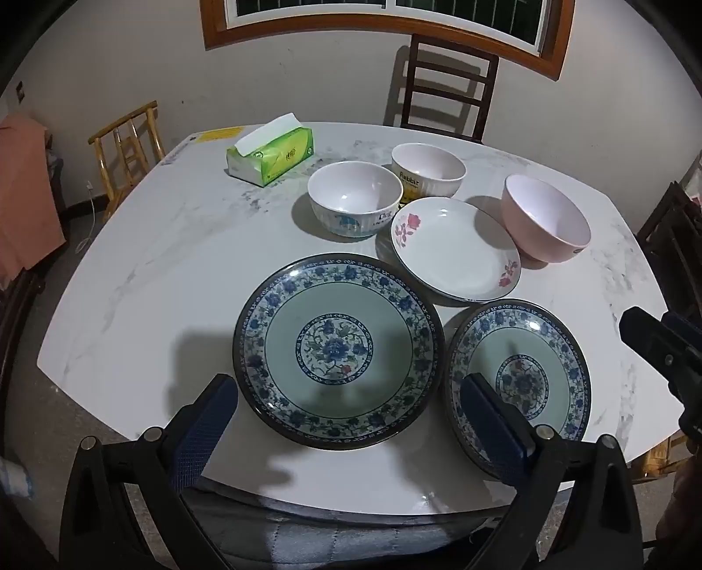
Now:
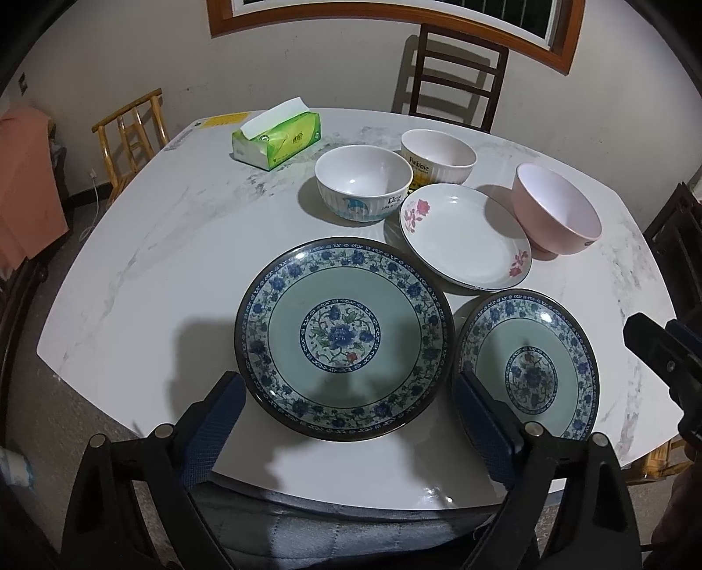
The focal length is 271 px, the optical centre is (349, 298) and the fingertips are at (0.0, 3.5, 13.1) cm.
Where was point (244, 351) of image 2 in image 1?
[242, 365]
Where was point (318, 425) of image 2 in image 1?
[315, 435]
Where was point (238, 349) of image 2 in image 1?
[237, 363]
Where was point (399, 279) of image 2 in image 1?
[390, 293]
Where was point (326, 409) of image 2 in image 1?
[322, 420]
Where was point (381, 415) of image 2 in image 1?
[374, 425]
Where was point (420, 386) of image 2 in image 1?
[411, 396]
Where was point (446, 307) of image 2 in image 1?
[436, 319]
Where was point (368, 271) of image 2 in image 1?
[360, 286]
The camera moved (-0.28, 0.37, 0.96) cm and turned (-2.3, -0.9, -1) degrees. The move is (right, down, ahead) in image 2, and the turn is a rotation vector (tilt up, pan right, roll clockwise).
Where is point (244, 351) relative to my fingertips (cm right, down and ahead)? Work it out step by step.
In image 1: (242, 365)
Lens distortion: small
Corrected for the turn = (242, 365) rotated by (2.3, 0.9, 1) degrees = (247, 351)
Shift in x = 247 - 244 = 3 px, too small to triangulate
Depth by eye: about 21.8 cm
Right of the camera: about -9.0 cm
Down from the camera: about 4.6 cm
Offset = (right, down, depth) - fingertips = (-9.0, 4.6, 21.8) - (0.0, 3.5, 13.1) = (-9.0, 1.1, 8.7) cm
Is that point where the fingertips would close? no
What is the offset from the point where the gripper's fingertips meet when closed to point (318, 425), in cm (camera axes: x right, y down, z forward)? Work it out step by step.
In image 1: (315, 435)
Lens distortion: too large to triangulate
Depth by eye: about 19.0 cm
Right of the camera: about -2.3 cm
Down from the camera: about 9.7 cm
Offset = (right, down, depth) - fingertips = (-2.3, 9.7, 19.0) - (0.0, 3.5, 13.1) = (-2.3, 6.2, 5.9) cm
Is that point where the fingertips would close? no
